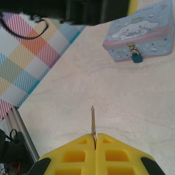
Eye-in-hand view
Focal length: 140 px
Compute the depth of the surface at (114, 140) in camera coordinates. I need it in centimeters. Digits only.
7.9
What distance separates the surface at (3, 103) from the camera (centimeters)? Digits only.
69.4
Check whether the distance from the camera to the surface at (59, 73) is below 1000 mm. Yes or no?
Yes.
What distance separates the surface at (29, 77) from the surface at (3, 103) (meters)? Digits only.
0.172
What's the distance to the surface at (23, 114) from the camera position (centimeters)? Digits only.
62.0
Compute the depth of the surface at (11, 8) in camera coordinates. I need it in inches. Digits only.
6.9
